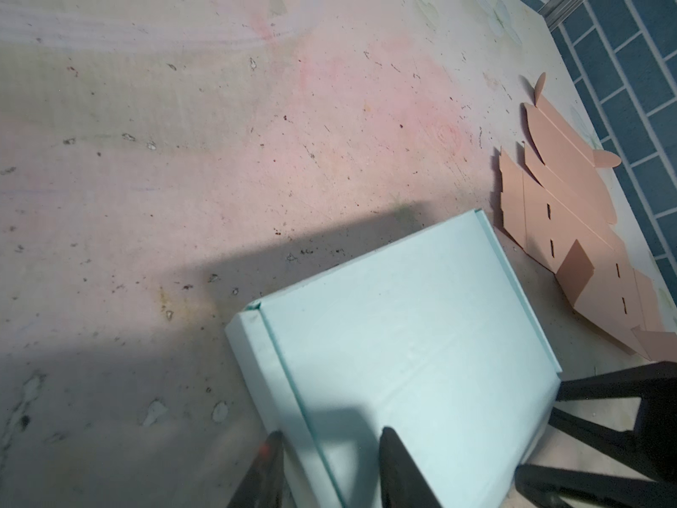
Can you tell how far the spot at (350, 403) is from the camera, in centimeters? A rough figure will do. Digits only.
9

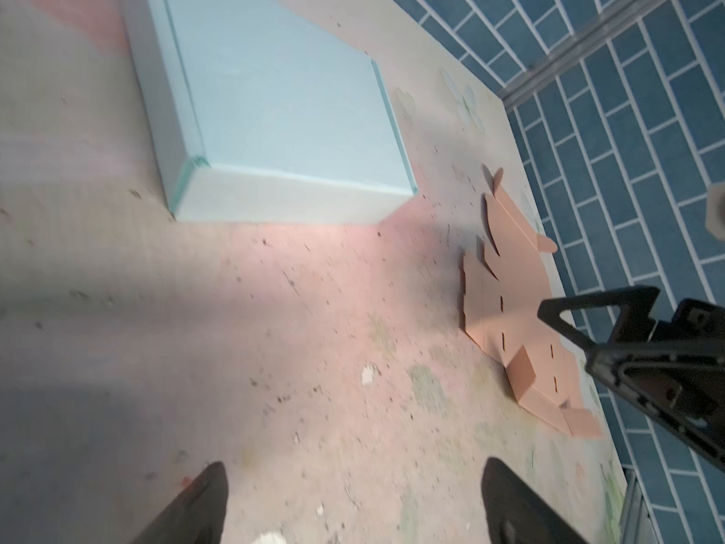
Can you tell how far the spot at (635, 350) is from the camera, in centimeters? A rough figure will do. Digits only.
16

